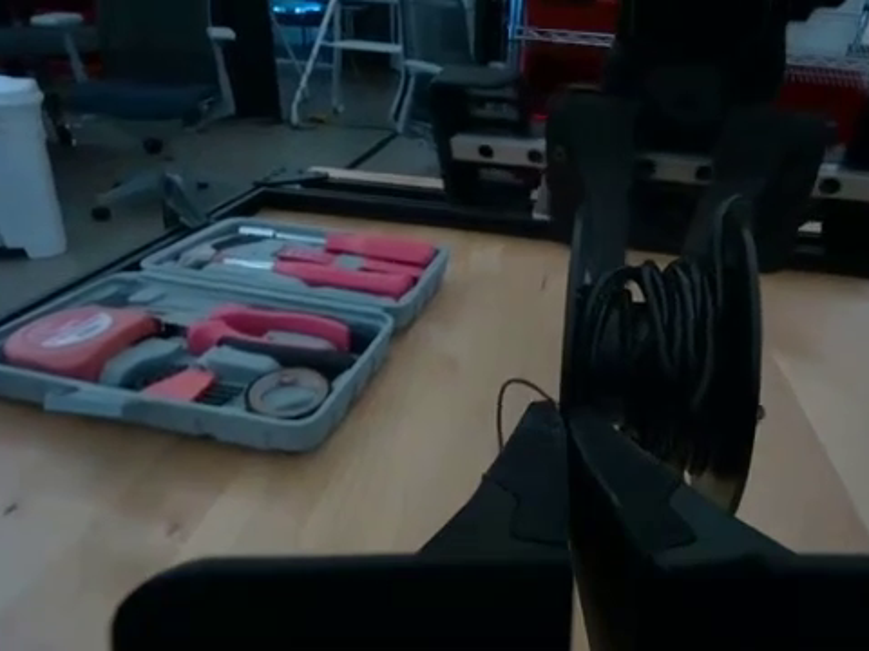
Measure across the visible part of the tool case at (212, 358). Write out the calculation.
Physical span ≈ 20.6 cm
Endpoints: (6, 325), (365, 384)
Span in the image = sqrt((365 - 6)^2 + (384 - 325)^2) = 364 px
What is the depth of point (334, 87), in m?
4.45
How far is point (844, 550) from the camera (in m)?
0.27
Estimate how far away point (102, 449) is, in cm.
28.1
